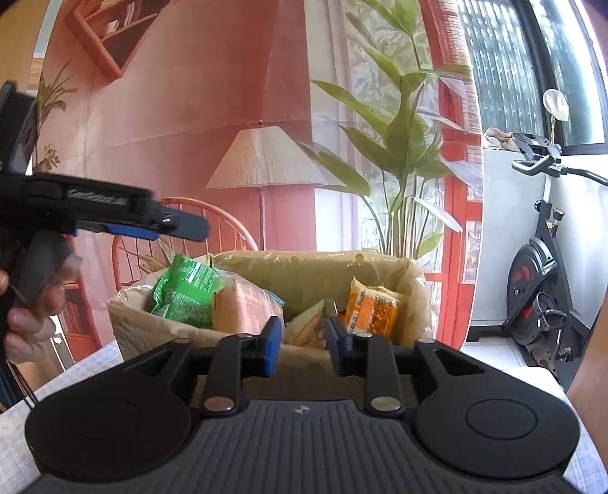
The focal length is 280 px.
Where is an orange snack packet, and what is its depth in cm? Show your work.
Position in the image: (370, 307)
Endpoints: (347, 303), (397, 319)
Apparent size = √((397 - 347)² + (319 - 303)²) = 52 px
Physical size ≈ 4.5 cm
Depth = focal length × physical size / apparent size = 280 × 4.5 / 52 = 24.2 cm
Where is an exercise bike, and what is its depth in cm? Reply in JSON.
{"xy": [528, 316], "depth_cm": 95.7}
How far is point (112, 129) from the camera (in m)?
0.522
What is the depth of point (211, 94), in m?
0.505
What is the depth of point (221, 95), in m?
0.506
